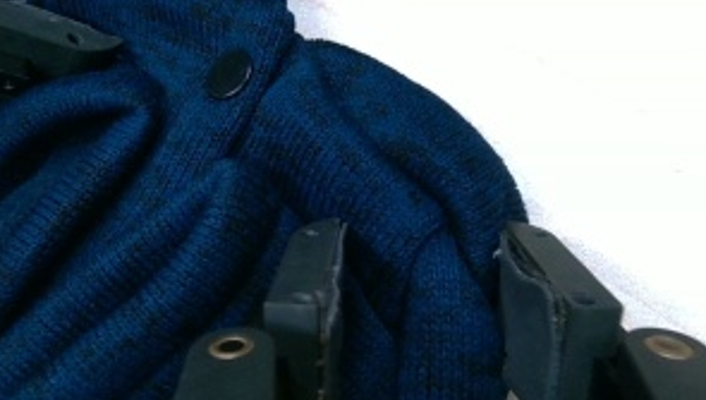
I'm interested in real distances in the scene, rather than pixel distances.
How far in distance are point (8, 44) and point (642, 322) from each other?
137 mm

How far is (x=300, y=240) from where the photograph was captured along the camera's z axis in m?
0.090

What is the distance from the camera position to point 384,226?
0.310ft

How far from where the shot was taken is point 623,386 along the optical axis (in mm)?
64

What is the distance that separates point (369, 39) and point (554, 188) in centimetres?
6.2

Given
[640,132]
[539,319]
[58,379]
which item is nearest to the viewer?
[539,319]

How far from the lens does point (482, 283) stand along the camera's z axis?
91 mm

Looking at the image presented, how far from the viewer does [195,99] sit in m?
0.111

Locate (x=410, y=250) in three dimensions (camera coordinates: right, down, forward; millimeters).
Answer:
(10, 9, 92)

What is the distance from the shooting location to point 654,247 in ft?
0.367

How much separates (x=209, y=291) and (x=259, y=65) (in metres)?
0.047

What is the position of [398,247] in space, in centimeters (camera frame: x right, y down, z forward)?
(0.8, 0.9, 9.3)

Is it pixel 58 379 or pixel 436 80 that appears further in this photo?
pixel 436 80

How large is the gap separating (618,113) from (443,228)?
0.060 metres

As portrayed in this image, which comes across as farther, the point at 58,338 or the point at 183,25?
the point at 183,25

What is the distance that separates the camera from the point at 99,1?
12.9cm

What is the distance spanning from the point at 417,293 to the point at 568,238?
4.7 centimetres

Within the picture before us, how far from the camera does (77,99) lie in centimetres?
11.0

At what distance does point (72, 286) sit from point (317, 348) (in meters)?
0.054

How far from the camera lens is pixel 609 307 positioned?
0.067 m

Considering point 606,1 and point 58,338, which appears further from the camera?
point 606,1

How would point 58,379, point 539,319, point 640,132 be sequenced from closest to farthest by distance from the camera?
point 539,319
point 58,379
point 640,132

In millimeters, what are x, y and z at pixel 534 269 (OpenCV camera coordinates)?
(28, 11, 80)
